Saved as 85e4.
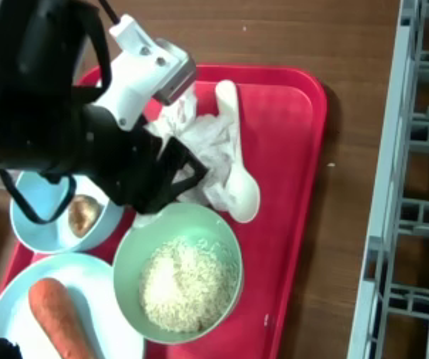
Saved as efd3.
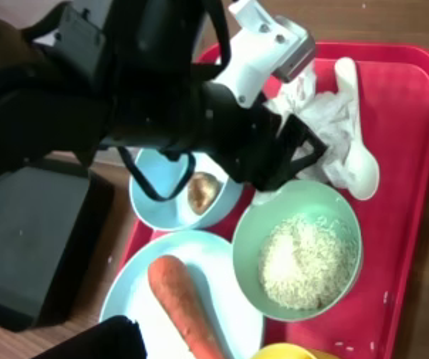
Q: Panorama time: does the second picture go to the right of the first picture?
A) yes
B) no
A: B
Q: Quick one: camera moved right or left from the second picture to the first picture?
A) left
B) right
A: B
